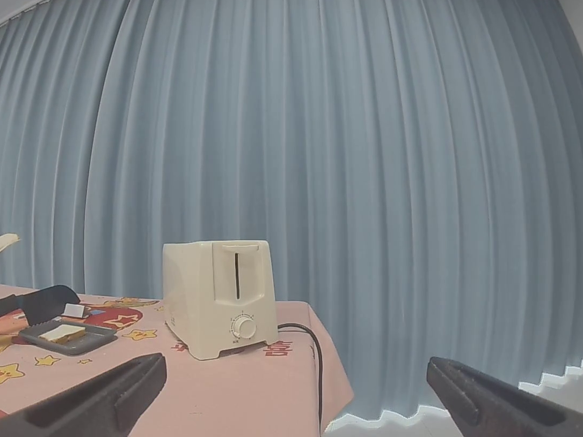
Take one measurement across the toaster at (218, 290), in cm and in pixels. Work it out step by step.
Physical size ≈ 15.1 cm
Edges: (215, 241), (223, 351)
Size in pixels = sqrt((223 - 215)^2 + (351 - 241)^2) = 110 px
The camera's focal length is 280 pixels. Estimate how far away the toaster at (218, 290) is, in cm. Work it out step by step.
Distance = focal length * physical size / size in pixels = 280 * 15.1 / 110 = 38.4 cm
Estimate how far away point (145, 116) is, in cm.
129.1
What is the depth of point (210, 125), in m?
1.278
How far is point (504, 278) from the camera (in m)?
1.212
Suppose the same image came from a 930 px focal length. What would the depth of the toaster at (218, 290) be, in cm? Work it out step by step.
Distance = focal length * physical size / size in pixels = 930 * 15.1 / 110 = 127.7 cm
